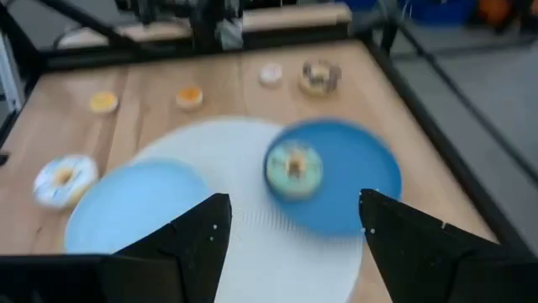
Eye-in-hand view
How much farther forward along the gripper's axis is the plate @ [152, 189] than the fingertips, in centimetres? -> 25.9 cm
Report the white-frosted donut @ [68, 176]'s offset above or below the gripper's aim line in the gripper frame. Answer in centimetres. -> Down 11.7 cm
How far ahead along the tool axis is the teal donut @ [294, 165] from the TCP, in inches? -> 10.1 in
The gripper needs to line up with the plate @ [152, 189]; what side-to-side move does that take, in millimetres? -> Left 184 mm
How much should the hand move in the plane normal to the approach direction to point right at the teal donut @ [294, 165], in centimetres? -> Right 2.4 cm and down 9.5 cm
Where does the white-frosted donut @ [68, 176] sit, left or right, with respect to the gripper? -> Left
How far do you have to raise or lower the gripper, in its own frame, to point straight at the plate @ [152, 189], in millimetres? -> Down 135 mm
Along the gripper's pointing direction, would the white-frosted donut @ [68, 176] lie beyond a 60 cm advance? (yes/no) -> No
